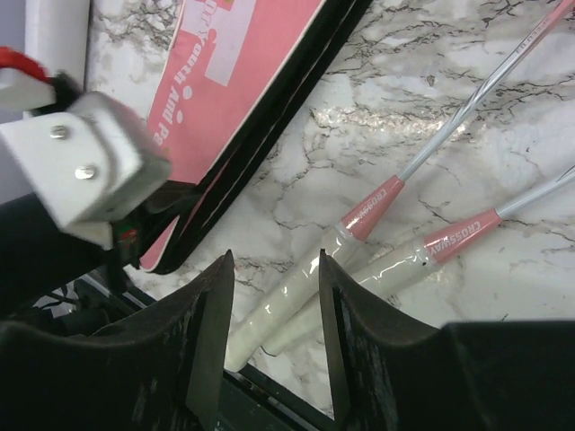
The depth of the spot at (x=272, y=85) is 277 mm.
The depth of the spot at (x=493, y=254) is 216 mm.
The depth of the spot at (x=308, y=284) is 247 mm.
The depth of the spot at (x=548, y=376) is 31 mm.
